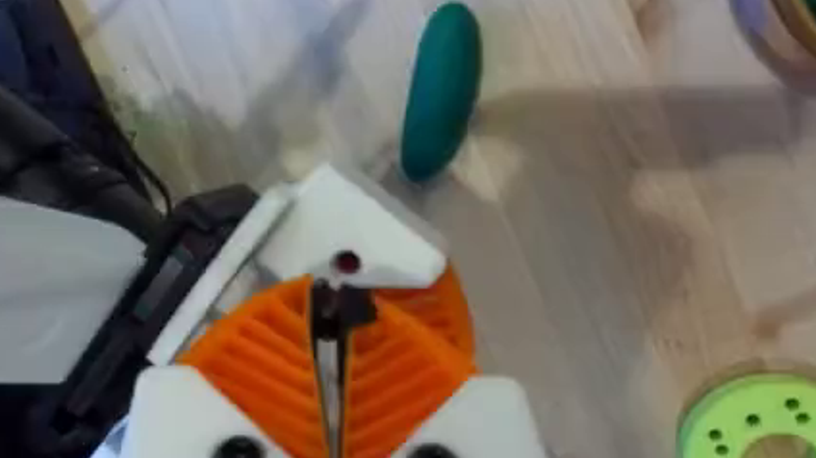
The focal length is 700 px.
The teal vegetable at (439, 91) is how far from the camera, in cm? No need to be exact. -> The camera is 35 cm from the teal vegetable at (439, 91).
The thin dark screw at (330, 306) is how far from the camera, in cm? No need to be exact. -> The camera is 18 cm from the thin dark screw at (330, 306).
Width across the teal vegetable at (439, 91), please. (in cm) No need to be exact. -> About 4 cm, judging by the image.
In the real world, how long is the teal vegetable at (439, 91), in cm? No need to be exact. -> Looks like 9 cm.
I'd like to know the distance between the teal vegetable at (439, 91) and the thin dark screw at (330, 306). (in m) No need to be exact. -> The distance is about 0.20 m.
